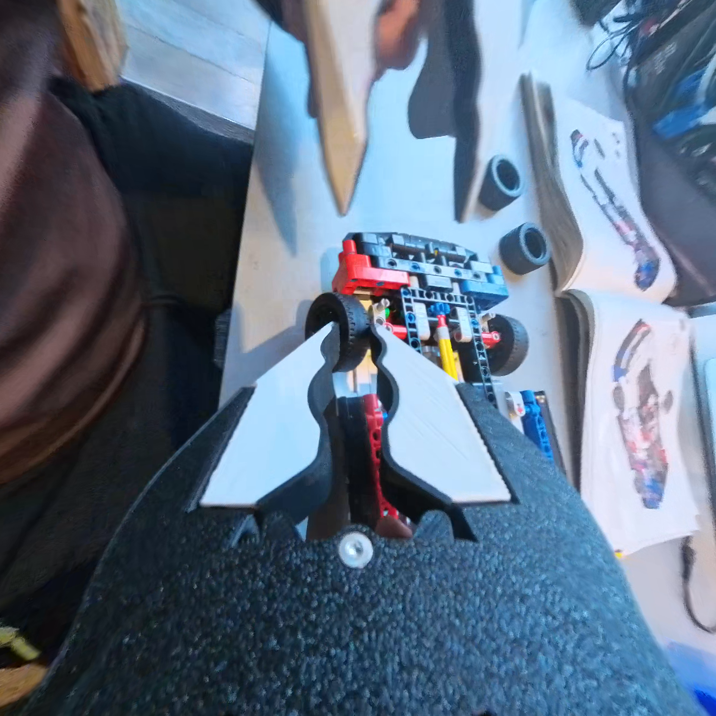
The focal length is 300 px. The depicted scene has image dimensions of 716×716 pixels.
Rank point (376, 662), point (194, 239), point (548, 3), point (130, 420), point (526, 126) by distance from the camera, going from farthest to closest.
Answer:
point (548, 3) → point (526, 126) → point (194, 239) → point (130, 420) → point (376, 662)

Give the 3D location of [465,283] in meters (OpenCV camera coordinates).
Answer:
(0.069, -0.048, 0.193)

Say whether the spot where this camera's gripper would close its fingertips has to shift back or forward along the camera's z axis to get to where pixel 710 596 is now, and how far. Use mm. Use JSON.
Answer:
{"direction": "forward", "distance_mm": 196}

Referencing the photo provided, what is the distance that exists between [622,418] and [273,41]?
0.455m

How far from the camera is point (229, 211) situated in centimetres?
28.9

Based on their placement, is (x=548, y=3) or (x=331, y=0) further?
(x=548, y=3)

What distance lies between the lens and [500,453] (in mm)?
74

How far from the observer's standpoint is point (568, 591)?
0.050 meters

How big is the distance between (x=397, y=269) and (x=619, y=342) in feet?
0.864

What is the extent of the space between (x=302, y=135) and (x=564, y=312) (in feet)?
0.971

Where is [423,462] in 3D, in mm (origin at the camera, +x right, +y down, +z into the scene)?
(16, 25, 72)

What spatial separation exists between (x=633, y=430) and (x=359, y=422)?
341mm

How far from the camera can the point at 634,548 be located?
302mm

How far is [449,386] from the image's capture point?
96mm

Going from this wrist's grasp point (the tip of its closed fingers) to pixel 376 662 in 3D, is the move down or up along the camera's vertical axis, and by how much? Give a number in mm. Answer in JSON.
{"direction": "down", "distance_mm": 55}

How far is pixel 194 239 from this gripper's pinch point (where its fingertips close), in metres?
0.213

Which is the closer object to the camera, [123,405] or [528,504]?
[528,504]

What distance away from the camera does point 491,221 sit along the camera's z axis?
0.949 feet

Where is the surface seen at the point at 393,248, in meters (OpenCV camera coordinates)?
(0.021, -0.066, 0.181)

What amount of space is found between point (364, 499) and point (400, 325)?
0.094 metres

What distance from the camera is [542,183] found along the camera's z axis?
319 mm

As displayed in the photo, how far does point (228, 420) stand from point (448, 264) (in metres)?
0.164

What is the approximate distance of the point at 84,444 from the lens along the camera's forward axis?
207 millimetres

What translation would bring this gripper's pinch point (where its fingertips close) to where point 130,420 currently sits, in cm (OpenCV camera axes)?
(-16.9, 6.0, 7.0)

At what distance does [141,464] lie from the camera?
0.221 m

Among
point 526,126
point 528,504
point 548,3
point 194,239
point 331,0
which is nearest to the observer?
point 528,504

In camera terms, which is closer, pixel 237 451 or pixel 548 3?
pixel 237 451
